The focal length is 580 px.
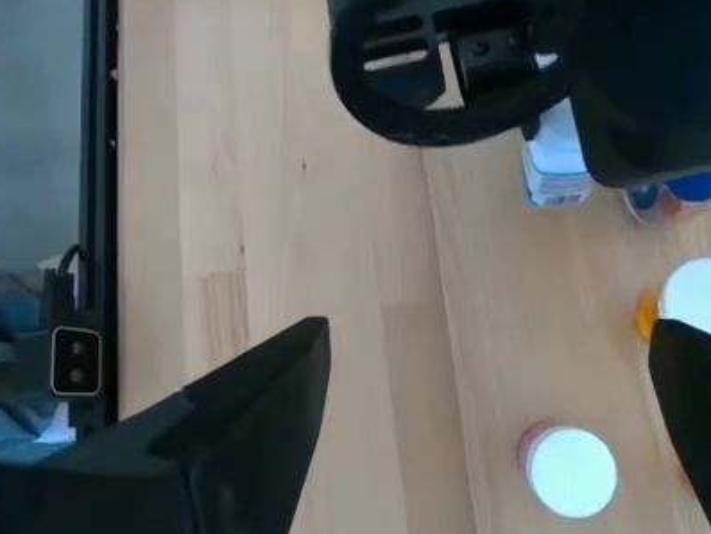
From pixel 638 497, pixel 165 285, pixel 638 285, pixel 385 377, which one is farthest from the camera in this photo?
pixel 165 285

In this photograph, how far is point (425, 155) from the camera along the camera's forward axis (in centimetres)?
38.4

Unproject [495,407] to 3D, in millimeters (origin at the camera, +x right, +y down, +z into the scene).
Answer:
(84, 84, 341)

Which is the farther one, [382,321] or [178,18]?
[178,18]

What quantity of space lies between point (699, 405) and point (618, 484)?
0.912ft

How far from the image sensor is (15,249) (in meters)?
1.446

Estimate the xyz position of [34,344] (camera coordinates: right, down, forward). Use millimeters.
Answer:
(-196, 48, 389)

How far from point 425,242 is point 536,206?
8.7 centimetres

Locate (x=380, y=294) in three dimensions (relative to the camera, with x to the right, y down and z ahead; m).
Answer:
(0.019, 0.019, 0.414)

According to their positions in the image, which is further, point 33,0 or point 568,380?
point 33,0

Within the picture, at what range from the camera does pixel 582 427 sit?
33.0 centimetres

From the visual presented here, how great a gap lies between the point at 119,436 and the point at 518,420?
30.6cm

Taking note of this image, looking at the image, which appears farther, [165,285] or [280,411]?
[165,285]

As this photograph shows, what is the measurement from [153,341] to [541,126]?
12.39 inches

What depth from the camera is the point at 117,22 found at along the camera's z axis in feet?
1.676

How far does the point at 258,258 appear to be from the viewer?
43.7 centimetres

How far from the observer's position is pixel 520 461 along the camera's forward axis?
1.066 ft

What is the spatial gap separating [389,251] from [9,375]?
268 mm

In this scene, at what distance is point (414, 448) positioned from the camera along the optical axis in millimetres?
388

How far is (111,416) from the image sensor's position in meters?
0.434

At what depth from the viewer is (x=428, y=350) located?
1.310 feet

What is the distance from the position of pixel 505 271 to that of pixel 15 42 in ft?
5.416

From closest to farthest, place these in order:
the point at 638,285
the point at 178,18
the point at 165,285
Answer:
the point at 638,285 < the point at 165,285 < the point at 178,18
